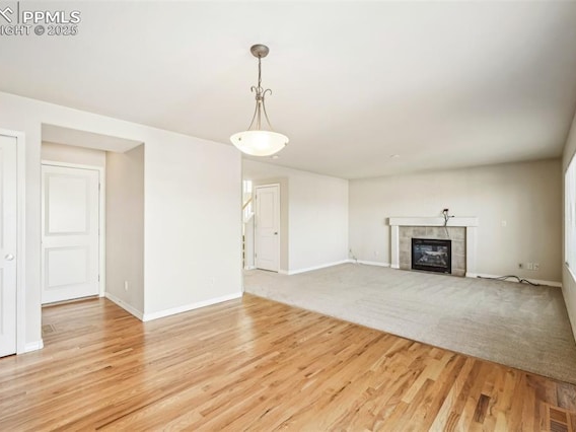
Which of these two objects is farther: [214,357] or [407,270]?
[407,270]

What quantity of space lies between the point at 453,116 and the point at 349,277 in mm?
3971

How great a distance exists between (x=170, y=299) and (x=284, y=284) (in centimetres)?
238

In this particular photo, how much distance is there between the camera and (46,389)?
2186mm

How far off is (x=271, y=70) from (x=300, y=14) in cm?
64

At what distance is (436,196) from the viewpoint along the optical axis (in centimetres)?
720

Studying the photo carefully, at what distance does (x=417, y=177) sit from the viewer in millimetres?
7491

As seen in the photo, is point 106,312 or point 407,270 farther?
point 407,270

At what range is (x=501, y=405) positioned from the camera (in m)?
2.13

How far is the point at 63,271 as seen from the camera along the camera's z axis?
4361 millimetres

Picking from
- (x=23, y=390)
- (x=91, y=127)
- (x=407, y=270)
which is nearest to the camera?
(x=23, y=390)

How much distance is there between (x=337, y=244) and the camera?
830 centimetres

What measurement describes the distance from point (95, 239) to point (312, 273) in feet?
14.5

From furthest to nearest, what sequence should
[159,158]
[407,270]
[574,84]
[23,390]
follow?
[407,270] → [159,158] → [574,84] → [23,390]

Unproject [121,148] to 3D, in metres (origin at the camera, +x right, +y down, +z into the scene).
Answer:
(-2.26, -0.91, 3.92)

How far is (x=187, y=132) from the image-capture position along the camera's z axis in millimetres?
3915

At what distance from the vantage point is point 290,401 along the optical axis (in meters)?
2.13

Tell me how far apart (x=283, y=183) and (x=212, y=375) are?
16.2 ft

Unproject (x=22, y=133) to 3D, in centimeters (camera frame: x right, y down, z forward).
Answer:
(-255, -80, 275)

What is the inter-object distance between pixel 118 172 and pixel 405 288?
205 inches

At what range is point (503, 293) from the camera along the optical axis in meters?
5.17

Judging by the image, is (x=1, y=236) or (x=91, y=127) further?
(x=91, y=127)

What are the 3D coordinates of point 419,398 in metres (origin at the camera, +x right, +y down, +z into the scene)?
(0.96, 1.33, 2.20)
